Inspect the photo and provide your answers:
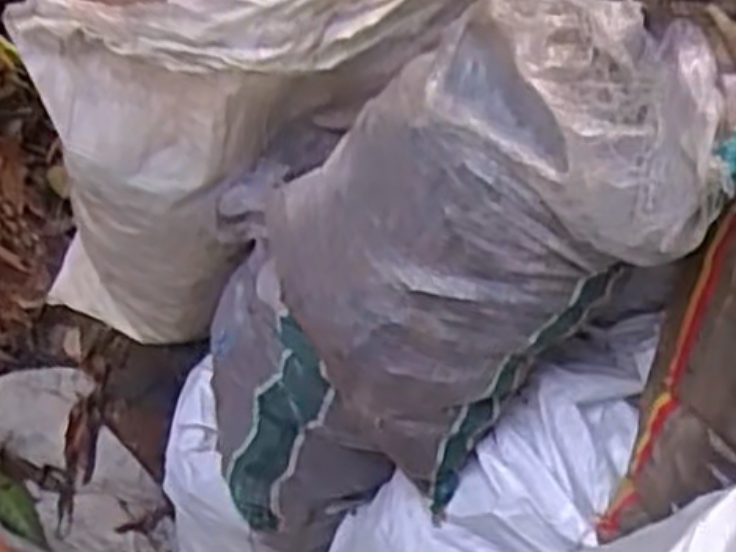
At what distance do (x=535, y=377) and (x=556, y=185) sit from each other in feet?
0.748

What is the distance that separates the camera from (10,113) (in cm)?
146.7

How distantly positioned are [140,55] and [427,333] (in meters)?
0.336

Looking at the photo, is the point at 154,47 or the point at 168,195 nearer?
the point at 154,47

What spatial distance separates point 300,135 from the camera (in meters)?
1.018

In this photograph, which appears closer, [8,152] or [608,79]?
[608,79]

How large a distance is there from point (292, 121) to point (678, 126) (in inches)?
19.22

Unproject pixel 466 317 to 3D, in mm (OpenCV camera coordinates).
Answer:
(71, 30, 742)

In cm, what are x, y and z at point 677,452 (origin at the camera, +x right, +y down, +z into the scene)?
(22.8, 13.0, 75.3)

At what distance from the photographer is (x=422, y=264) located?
728mm

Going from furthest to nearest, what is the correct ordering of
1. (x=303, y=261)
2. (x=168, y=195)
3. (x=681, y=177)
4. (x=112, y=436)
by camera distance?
(x=112, y=436), (x=168, y=195), (x=303, y=261), (x=681, y=177)

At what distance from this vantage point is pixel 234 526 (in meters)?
1.096

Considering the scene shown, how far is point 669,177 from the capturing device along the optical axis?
668mm

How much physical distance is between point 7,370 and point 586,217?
943mm

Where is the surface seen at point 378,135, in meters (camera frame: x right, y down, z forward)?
(0.008, -0.105, 0.773)

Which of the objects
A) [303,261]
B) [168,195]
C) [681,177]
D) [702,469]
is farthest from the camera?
[168,195]

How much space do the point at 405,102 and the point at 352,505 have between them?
0.469 m

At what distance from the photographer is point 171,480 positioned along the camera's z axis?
3.690ft

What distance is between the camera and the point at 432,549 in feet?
2.792

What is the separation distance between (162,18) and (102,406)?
0.691m

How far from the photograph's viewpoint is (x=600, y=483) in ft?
2.757

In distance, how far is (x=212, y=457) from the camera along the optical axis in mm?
1074

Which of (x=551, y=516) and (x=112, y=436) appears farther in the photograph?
(x=112, y=436)
